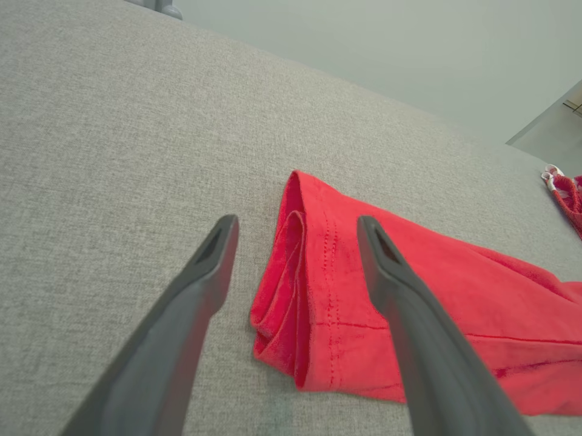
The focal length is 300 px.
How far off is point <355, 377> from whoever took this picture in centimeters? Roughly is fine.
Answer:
14 cm
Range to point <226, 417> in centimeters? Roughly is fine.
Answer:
13 cm
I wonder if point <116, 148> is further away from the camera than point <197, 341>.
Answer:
yes
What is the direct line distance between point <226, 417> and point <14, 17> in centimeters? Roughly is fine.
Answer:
30 cm
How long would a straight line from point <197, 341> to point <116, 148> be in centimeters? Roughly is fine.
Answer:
14 cm
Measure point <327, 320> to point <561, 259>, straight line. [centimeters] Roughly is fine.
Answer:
32 cm
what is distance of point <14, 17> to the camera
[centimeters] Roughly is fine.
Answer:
20 cm
